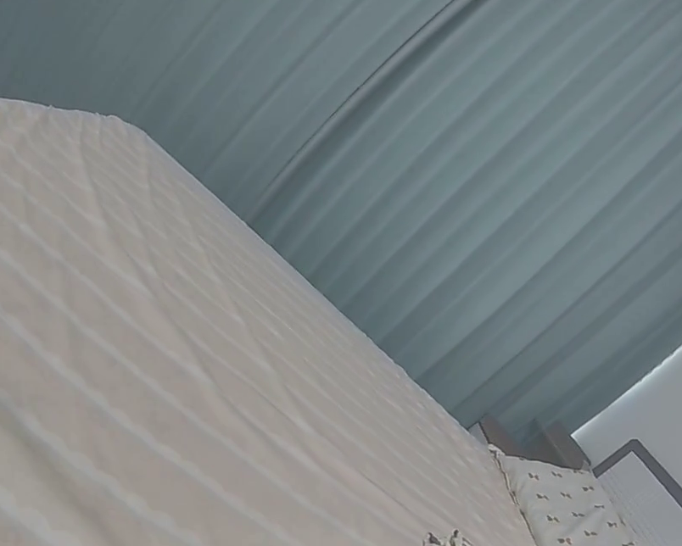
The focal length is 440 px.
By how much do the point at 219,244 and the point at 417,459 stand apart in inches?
25.72

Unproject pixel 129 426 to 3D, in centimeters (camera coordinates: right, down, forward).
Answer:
(-20.7, 13.8, 38.1)

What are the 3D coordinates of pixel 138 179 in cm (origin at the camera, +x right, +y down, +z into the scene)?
(-44.6, -22.6, 96.7)

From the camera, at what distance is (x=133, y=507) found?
0.308 m

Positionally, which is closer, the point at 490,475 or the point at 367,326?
the point at 490,475

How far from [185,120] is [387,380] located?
1.230 meters

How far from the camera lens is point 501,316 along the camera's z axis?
5.551 ft

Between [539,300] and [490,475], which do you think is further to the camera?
[539,300]

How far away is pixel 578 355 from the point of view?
170.5 centimetres

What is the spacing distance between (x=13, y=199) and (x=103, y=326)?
255 mm

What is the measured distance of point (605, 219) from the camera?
1594 mm

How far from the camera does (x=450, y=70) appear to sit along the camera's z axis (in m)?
1.557

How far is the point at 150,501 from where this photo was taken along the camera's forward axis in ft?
1.070

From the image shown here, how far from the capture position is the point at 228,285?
862mm

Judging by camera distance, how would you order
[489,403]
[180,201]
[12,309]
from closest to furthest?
1. [12,309]
2. [180,201]
3. [489,403]

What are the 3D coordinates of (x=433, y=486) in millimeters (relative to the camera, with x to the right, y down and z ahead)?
(194, 429, 815)

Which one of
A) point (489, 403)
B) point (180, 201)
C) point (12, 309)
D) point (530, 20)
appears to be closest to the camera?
point (12, 309)

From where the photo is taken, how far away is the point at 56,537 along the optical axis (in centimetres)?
23.7

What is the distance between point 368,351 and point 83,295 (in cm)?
87.7

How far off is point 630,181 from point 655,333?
2.154ft

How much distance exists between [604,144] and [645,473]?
1.219m

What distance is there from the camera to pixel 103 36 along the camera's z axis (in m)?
1.629
